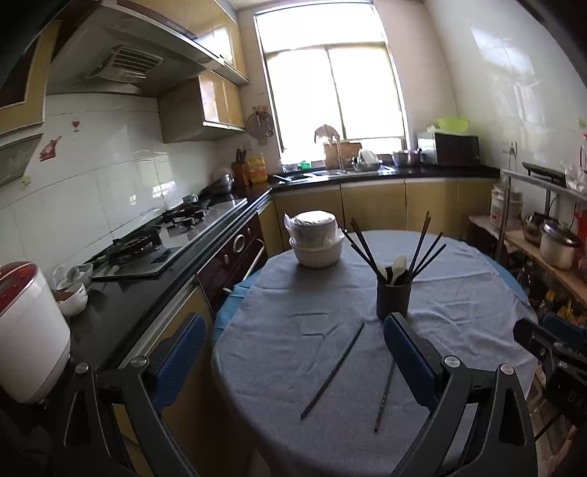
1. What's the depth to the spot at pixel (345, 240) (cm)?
87.5
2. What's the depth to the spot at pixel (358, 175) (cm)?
128.2
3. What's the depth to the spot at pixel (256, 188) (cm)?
149.0
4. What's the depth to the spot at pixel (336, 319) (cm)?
49.8
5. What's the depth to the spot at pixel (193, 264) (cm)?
53.0
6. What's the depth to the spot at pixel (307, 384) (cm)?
35.2
